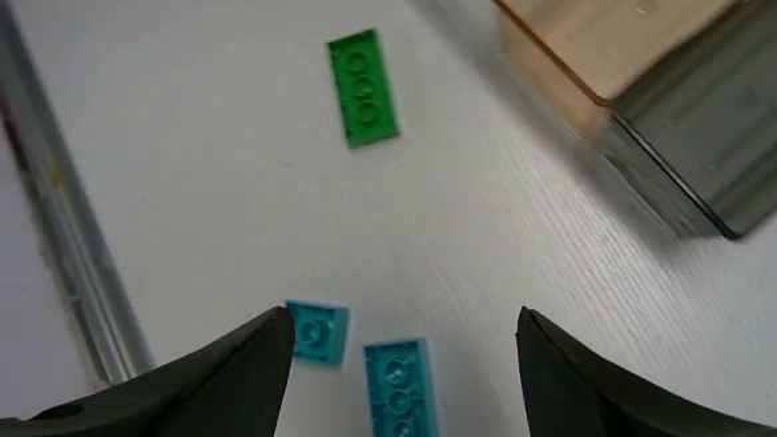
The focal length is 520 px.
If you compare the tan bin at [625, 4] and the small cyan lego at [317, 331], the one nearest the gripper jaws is the small cyan lego.
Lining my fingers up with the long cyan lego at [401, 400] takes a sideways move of 0.007 m to the left.
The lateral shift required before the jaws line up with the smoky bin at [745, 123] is 0.175 m to the right.
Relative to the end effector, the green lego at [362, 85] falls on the left.
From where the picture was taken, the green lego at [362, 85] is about 0.310 m away.
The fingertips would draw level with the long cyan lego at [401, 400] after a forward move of 0.037 m.
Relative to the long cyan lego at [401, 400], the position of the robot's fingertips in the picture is higher.
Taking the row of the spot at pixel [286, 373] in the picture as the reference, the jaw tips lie above it.
